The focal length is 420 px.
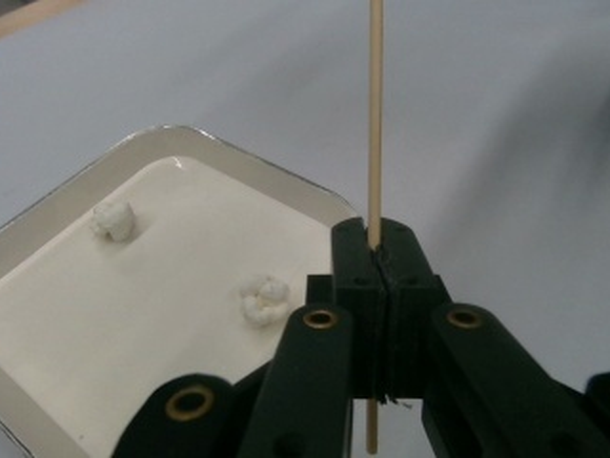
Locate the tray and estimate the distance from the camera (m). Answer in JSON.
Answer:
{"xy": [37, 229], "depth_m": 0.211}

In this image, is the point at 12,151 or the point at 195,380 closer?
the point at 195,380

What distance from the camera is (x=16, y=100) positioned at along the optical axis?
0.30 metres

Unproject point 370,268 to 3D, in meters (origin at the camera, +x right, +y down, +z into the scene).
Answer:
(0.014, 0.008, 0.085)

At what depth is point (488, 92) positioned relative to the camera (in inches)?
10.62

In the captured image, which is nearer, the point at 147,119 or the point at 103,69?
the point at 147,119

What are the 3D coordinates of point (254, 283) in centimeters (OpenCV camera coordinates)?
(-2.1, 2.3, 17.8)

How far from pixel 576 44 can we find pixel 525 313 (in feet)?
0.78

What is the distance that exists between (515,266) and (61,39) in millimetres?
386

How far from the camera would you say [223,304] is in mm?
188

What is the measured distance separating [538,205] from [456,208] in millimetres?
43

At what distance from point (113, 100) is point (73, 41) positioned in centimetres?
10.3

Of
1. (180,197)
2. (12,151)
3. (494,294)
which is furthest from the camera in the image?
(12,151)

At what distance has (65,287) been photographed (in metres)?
0.20

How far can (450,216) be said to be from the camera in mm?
210

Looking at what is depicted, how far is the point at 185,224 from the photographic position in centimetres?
21.7

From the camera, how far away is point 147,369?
0.565 ft

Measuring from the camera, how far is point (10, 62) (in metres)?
0.34

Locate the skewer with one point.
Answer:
(376, 115)
